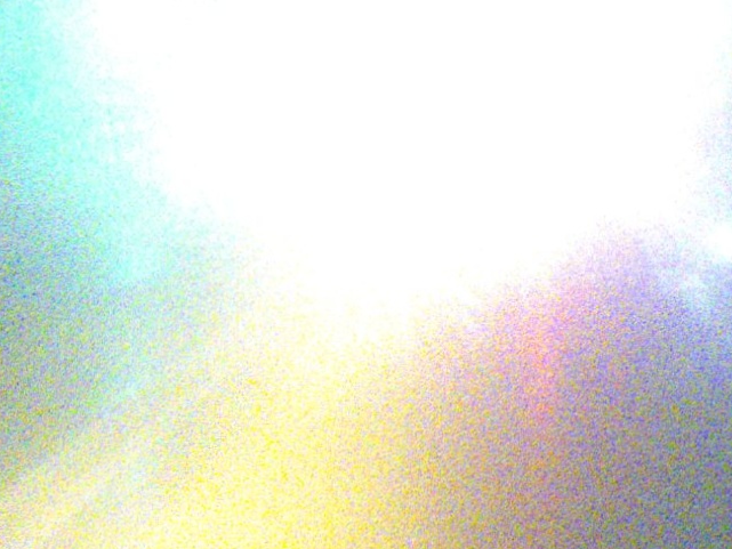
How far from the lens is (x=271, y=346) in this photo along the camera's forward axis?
26150 mm

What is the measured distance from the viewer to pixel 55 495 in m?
15.9

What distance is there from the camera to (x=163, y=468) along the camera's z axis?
684 inches

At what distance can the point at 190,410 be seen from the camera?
20571mm

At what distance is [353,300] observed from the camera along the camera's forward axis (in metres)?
32.6
